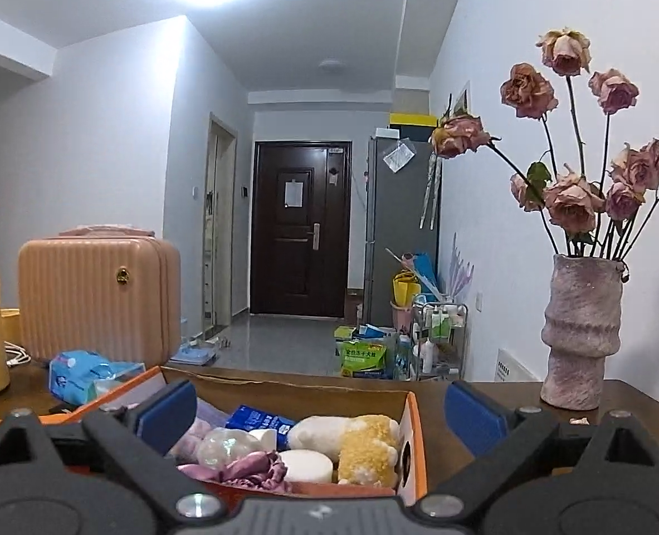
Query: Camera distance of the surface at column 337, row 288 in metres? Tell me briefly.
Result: 4.93 metres.
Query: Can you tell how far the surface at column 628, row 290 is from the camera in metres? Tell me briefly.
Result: Around 0.71 metres.
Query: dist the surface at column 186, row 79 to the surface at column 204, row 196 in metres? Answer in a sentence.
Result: They're about 1.09 metres apart.
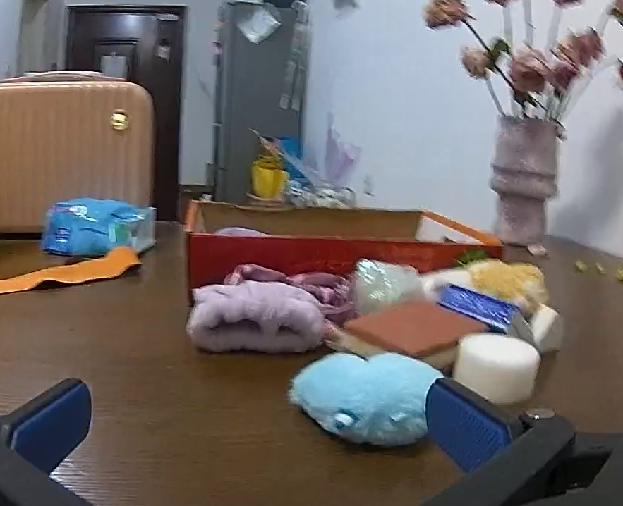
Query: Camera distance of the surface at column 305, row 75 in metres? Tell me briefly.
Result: 3.34 metres.
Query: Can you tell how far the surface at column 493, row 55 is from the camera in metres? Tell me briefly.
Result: Around 0.83 metres.
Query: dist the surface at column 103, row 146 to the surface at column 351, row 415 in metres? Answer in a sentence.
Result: They're about 0.61 metres apart.
